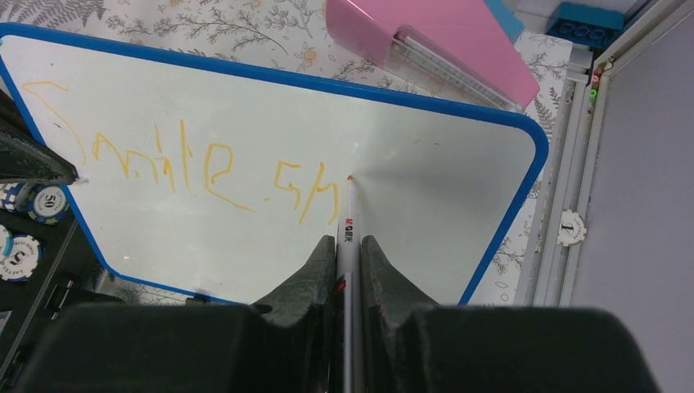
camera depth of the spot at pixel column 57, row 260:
29.4 cm
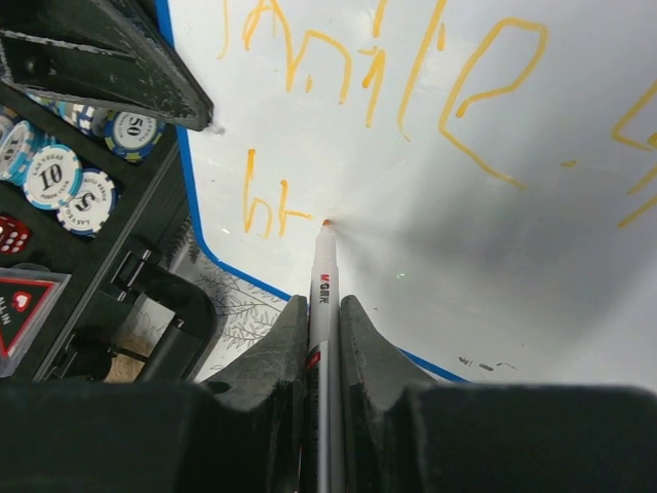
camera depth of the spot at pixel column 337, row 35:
13.8 cm
